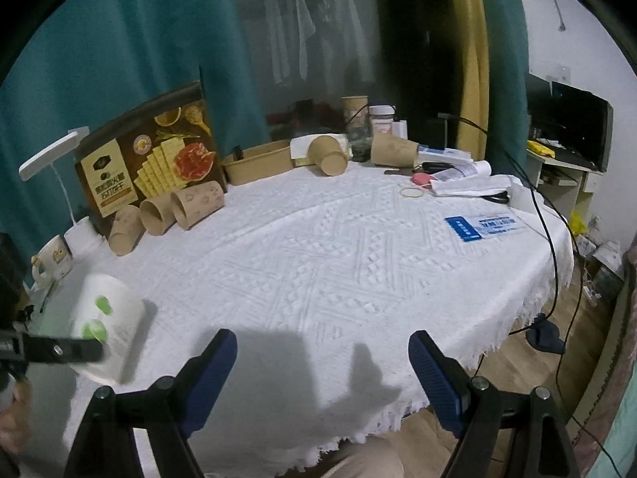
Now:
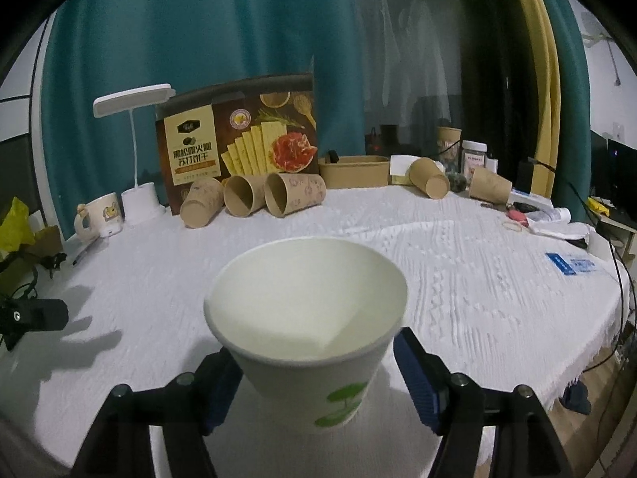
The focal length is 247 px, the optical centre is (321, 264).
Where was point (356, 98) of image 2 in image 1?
[250, 90]
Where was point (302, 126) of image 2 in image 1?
[197, 135]
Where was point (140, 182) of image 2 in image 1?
[77, 219]
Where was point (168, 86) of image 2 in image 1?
[76, 133]
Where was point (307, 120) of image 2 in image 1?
[200, 128]
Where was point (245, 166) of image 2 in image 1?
[155, 185]
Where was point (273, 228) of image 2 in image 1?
[180, 243]
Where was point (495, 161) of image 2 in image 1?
[402, 123]
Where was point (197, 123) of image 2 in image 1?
[108, 157]
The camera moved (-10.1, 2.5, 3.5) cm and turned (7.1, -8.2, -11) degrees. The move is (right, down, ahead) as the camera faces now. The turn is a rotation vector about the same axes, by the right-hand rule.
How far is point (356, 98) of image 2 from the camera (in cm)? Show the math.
Same point in image 1: (250, 90)
Lens distortion: too large to triangulate
Depth by eye ≈ 47.3 cm
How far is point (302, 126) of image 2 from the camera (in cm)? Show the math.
Same point in image 1: (197, 135)
Lens distortion: too large to triangulate
Depth by eye ≈ 42.1 cm
